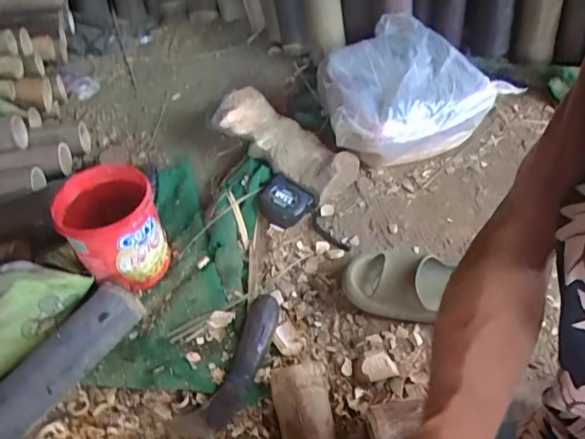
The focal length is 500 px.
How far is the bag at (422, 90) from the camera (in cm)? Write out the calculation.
Edge pixels: (317, 73), (526, 89)
True size ≈ 43.1 cm
Size in pixels = √((526 − 317)² + (89 − 73)²) = 210 px
Distance = focal length × true size ÷ size in pixels = 500 × 43.1 ÷ 210 = 102.6 cm
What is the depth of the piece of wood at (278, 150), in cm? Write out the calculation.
Edge pixels: (223, 98), (349, 186)
True size ≈ 29.7 cm
Size in pixels = √((349 − 223)² + (186 − 98)²) = 154 px
Distance = focal length × true size ÷ size in pixels = 500 × 29.7 ÷ 154 = 96.4 cm
